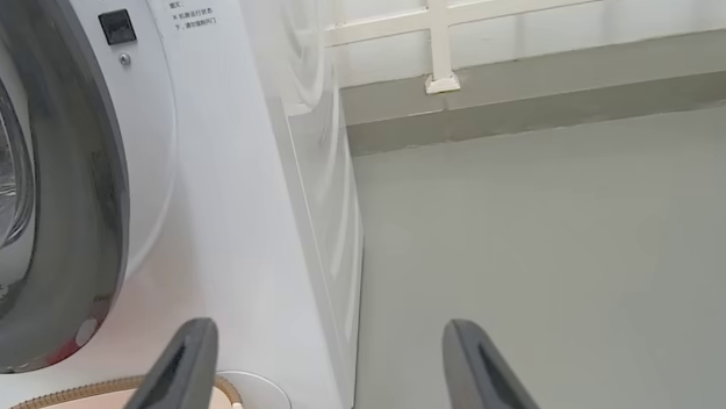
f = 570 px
Pick the farther one: pixel (356, 256) or pixel (67, 278).
Answer: pixel (356, 256)
Pick the farther one: pixel (482, 8) or pixel (718, 221).
Answer: pixel (482, 8)
Pick the farther one: pixel (710, 273) or pixel (115, 38).
Answer: pixel (710, 273)
Distance of pixel (651, 184) from camera < 40 centimetres?
Answer: no
I want to know how far pixel (67, 278) is from pixel (482, 8). A rough figure will do. Spell it out.
Answer: one hundred eleven centimetres
What's the as-the-crow-flies distance from pixel (356, 256) to pixel (115, 38)? A rough figure will do. Spell it out.
Answer: forty-nine centimetres
How far is pixel (710, 273) from pixel (718, 221)? A rough figure will do. Spell it out.
Answer: fourteen centimetres
